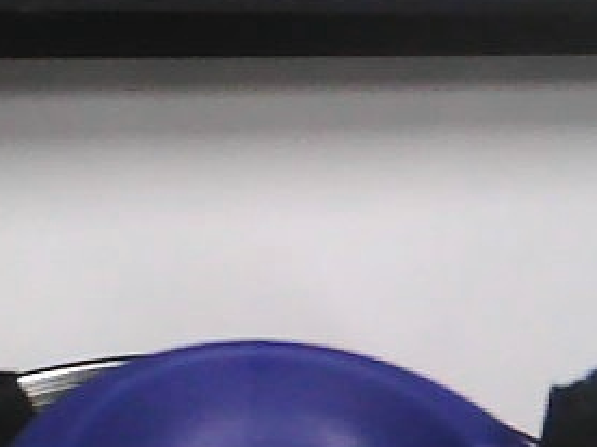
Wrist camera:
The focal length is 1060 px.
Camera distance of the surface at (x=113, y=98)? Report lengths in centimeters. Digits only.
41.8
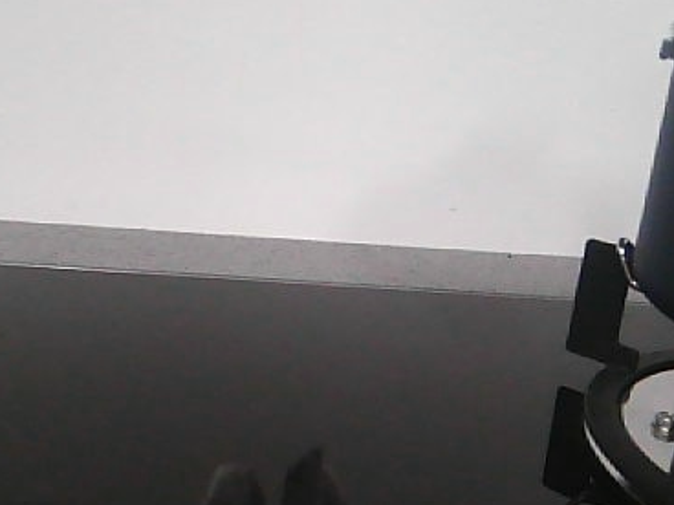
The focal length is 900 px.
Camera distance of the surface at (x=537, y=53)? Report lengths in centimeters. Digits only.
54.0
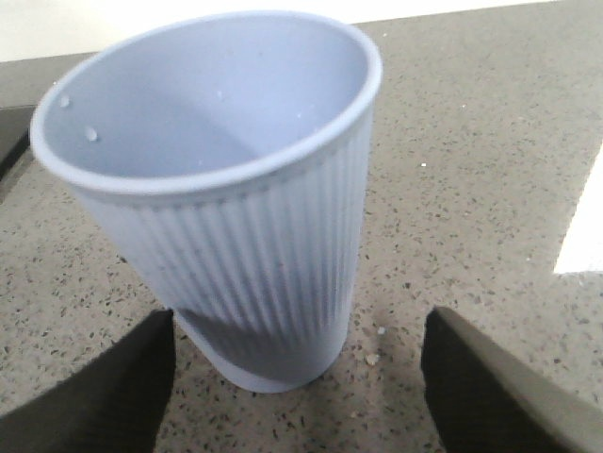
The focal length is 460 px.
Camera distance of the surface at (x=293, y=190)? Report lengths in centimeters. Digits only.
9.1
